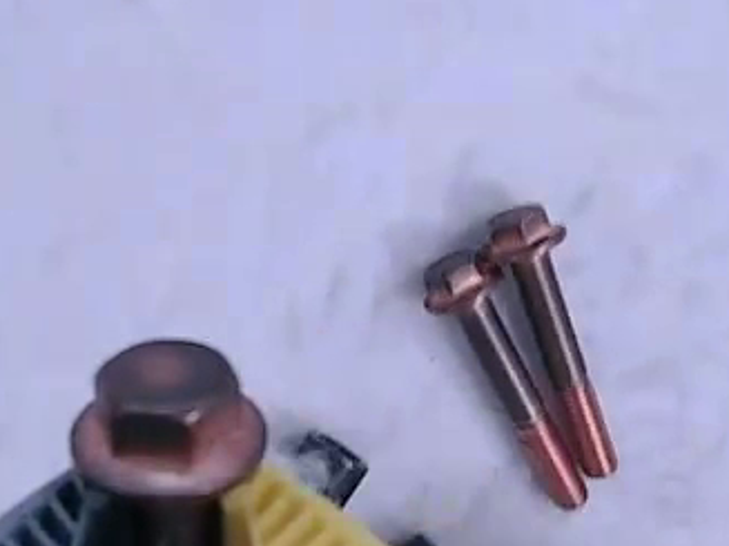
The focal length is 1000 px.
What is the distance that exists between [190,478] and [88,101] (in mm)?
158

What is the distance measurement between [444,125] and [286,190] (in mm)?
43

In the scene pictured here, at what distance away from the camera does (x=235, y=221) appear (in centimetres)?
25.4

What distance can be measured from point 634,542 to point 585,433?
3.8 centimetres

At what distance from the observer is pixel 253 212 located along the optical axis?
10.00 inches

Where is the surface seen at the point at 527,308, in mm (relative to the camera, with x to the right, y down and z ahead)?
(41, 9, 261)

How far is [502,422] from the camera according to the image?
0.27m

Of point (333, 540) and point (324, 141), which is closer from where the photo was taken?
point (333, 540)

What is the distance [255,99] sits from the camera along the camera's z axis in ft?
0.82

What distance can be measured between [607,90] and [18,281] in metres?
0.15

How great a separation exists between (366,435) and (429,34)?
0.337 ft

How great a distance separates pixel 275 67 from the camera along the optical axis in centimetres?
25.1

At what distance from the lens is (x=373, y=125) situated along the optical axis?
256 mm

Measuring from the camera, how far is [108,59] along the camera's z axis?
0.803ft

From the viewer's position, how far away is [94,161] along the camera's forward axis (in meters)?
0.25

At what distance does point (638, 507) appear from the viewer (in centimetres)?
27.5

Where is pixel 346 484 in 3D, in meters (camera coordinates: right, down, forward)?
(-0.004, 0.054, 0.255)

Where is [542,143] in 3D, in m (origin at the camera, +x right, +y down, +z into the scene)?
(0.044, -0.032, 0.263)

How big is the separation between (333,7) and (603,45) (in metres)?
0.07

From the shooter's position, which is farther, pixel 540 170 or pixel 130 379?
pixel 540 170

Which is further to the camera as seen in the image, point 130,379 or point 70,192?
point 70,192
